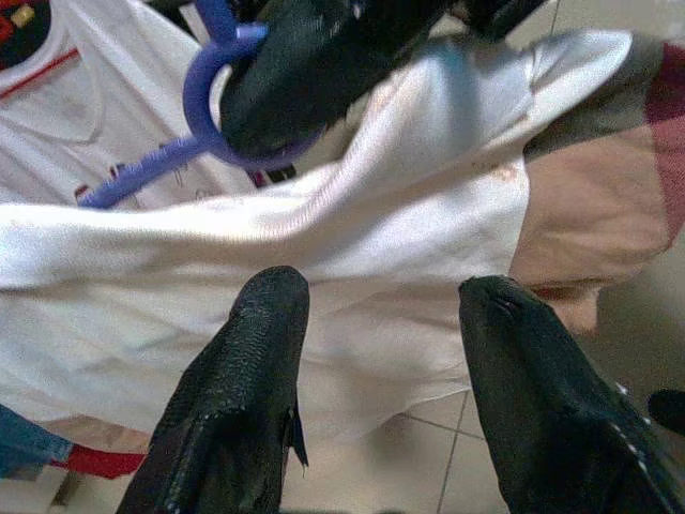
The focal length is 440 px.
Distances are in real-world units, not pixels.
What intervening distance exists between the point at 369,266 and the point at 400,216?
2.2 cm

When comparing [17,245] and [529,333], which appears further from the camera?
[17,245]

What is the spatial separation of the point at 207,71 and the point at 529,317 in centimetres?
8.9

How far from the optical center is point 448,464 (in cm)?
85.0

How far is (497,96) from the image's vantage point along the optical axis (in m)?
0.131

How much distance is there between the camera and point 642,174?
7.16 inches

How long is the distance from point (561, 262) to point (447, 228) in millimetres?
72

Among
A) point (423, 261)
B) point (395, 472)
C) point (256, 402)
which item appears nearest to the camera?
point (256, 402)

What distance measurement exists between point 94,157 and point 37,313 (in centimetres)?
59.3

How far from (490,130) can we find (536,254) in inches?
3.26

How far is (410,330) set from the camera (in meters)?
0.217

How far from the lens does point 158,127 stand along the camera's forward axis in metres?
0.643

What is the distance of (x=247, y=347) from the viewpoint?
6.9 centimetres

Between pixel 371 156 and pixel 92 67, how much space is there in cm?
61.4

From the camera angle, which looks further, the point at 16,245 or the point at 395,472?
the point at 395,472

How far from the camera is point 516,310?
0.079 m

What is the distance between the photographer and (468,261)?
0.180 metres

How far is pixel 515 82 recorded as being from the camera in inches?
5.22

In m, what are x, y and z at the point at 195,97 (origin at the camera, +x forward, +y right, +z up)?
(0.107, -0.037, 0.040)

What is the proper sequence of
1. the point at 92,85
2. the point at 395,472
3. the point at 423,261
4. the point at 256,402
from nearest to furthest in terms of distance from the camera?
the point at 256,402
the point at 423,261
the point at 92,85
the point at 395,472

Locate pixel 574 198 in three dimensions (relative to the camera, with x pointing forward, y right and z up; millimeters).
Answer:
(184, 97, 26)

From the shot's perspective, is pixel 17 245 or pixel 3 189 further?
pixel 3 189

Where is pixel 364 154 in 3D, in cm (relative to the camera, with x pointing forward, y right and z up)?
(11.3, 0.5, 2.7)
